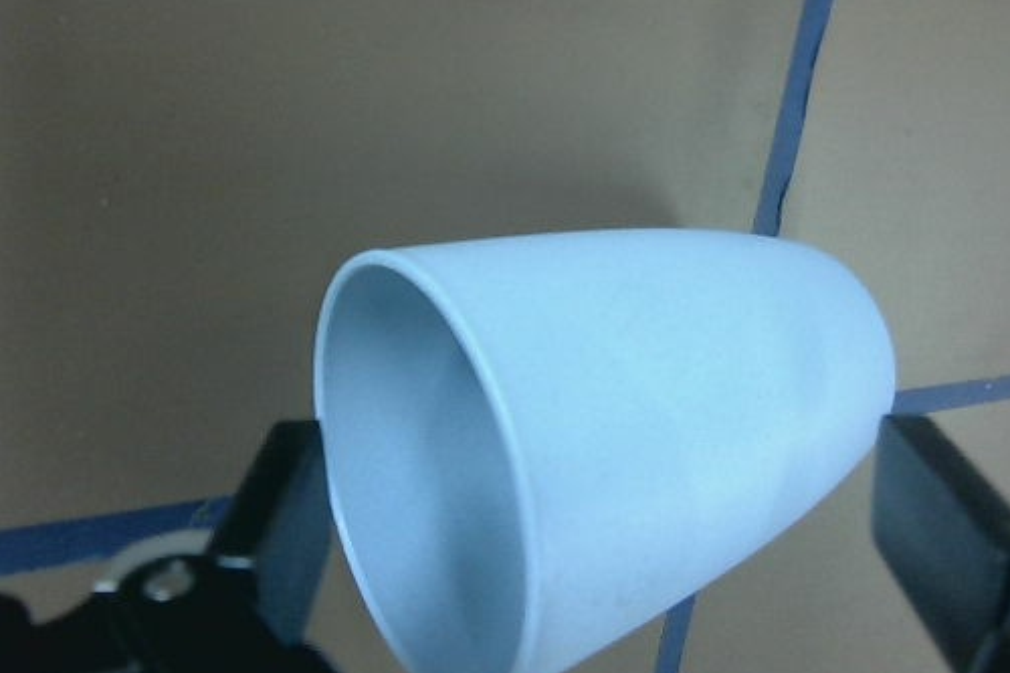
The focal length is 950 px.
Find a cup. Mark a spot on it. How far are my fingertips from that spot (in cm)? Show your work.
Where the fingertips would meet: at (599, 444), depth ~ 15.9 cm
Cup: at (576, 421), depth ~ 14.3 cm
Ahead = object depth - fingertip depth = 14.3 - 15.9 = -1.6 cm
Right of the fingertips ~ -0.5 cm
Down from the fingertips ~ -0.7 cm
Distance = sqrt(ahead**2 + right**2 + down**2) = sqrt((-1.6)**2 + (-0.5)**2 + (-0.7)**2) = 1.8 cm
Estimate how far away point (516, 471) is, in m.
0.135
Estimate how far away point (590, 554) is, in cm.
14.1
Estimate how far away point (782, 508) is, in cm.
17.3
